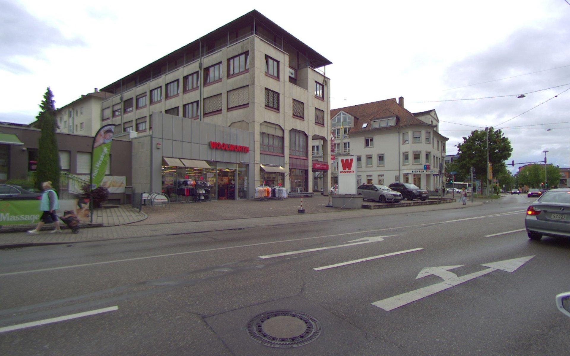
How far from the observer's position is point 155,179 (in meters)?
18.5

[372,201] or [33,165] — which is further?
[372,201]

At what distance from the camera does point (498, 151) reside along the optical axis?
44447 mm

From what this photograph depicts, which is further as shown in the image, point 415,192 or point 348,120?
point 348,120

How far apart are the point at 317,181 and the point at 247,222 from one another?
162 feet

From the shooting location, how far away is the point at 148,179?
1840 centimetres

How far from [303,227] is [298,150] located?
2208 cm

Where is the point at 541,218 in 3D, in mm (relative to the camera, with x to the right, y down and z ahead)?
(6282, 921, 7230)

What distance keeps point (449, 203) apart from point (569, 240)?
58.5ft

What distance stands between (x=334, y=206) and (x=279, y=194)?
25.1ft

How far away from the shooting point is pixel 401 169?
49.4 m

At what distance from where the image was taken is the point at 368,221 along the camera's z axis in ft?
39.4

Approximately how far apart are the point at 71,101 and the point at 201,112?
49.9 metres

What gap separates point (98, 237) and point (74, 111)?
67566 mm

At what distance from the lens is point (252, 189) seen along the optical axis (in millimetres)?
25402

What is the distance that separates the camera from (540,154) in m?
45.9

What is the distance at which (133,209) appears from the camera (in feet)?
51.4

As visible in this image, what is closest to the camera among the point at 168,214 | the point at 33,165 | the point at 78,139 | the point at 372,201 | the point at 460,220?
the point at 460,220

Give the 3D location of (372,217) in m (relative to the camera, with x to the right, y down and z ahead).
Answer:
(4.00, 1.69, 13.72)

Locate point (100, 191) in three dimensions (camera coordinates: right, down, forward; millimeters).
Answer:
(-10489, 610, 16425)

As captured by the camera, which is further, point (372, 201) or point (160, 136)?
point (372, 201)

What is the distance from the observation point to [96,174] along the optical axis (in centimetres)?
1111

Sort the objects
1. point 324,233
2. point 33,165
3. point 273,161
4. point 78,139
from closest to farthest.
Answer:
point 324,233, point 33,165, point 78,139, point 273,161
